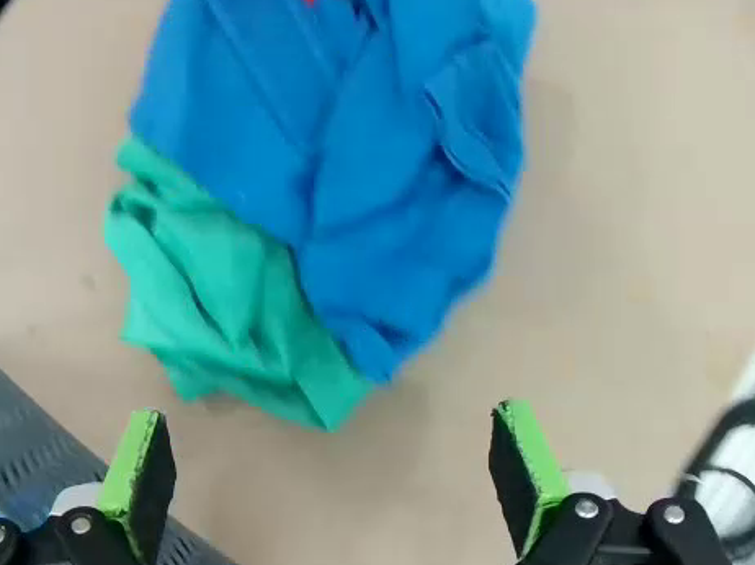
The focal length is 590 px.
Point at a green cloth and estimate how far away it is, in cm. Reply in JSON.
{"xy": [219, 307], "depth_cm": 28.8}
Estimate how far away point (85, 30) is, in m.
0.357
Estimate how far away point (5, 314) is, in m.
0.362
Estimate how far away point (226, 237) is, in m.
0.293
